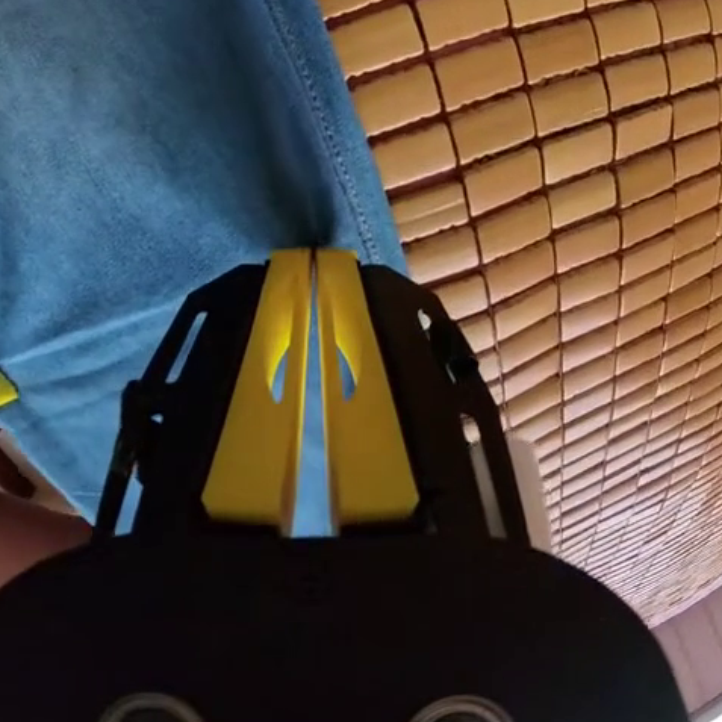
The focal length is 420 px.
(1) Give me the depth of pixel (255, 417). (in centimeters) Round it. Number only.
Solution: 8
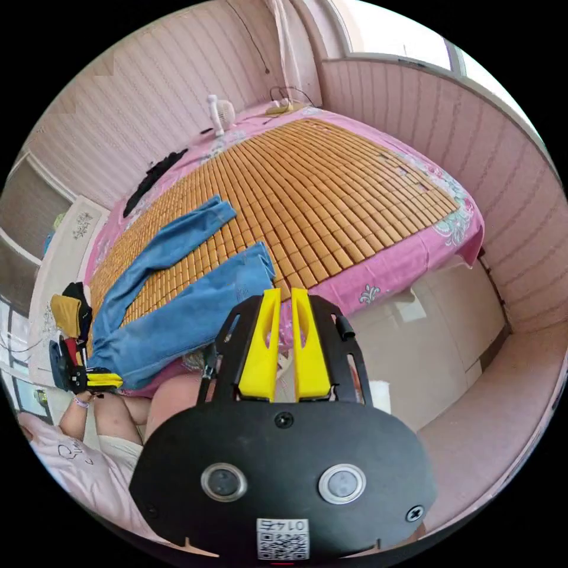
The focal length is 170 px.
(2) Give me the depth of pixel (222, 151). (in centimeters) Round it. Number only.
Solution: 71
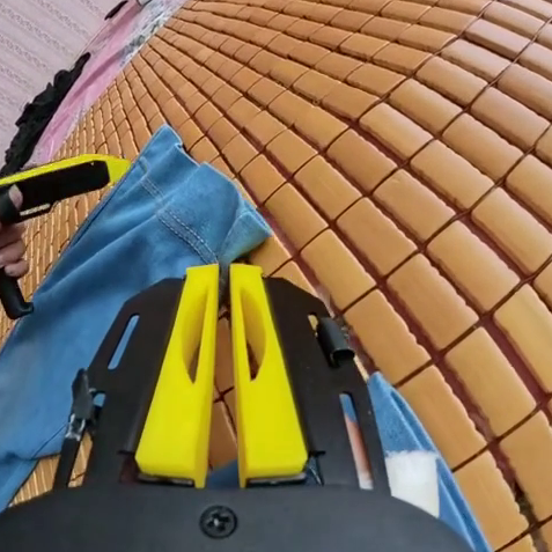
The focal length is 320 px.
(3) Give me the depth of pixel (428, 226). (in centimeters) Round it. Number only.
Solution: 15
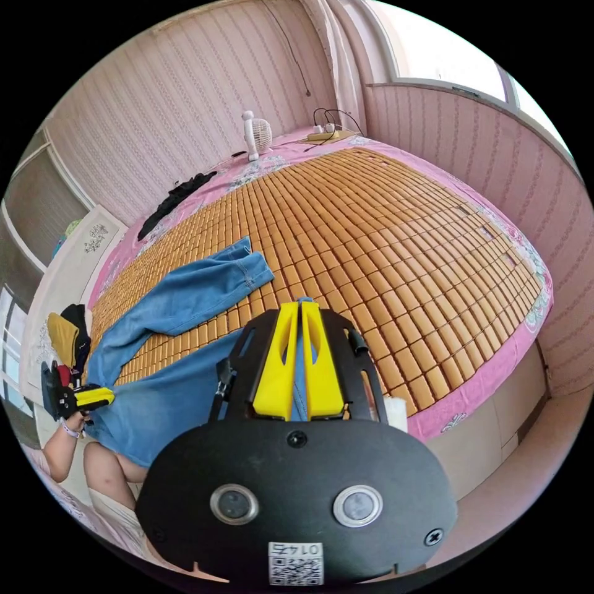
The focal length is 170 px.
(4) Give me the depth of pixel (305, 156). (in centimeters) Round it. Number only.
Solution: 70
